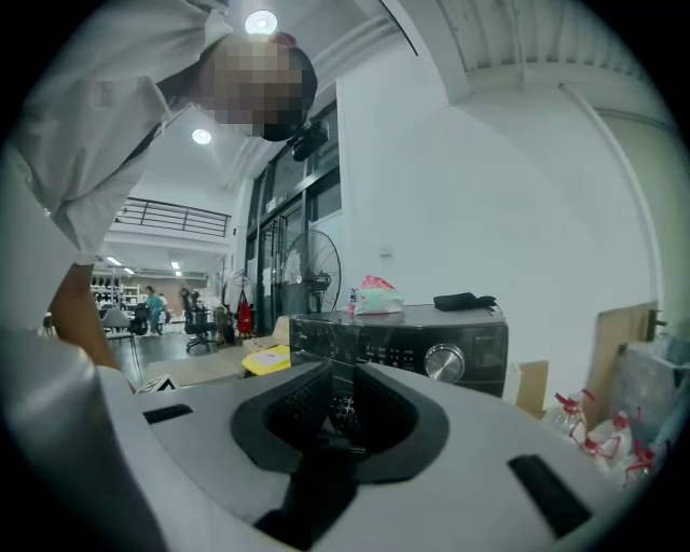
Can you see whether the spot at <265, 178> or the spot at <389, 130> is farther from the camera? Depth comparison of the spot at <265, 178> and the spot at <389, 130>: the farther is the spot at <265, 178>.
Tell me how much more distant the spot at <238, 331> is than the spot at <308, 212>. The spot at <238, 331> is farther from the camera than the spot at <308, 212> by 1.3 ft.
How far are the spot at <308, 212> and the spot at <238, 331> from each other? The distance separating the spot at <308, 212> and the spot at <238, 331> is roughly 8.1 ft.
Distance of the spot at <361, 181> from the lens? Seen from the camera, the spot at <361, 181> lies at a depth of 4.3 ft.
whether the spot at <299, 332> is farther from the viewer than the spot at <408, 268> No
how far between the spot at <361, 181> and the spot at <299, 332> The 3D distance between the spot at <361, 181> and the spot at <299, 332> comes to 4.4 ft.
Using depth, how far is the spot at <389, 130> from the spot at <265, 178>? The real-world distance between the spot at <389, 130> and the spot at <265, 178> is approximately 11.3 ft.
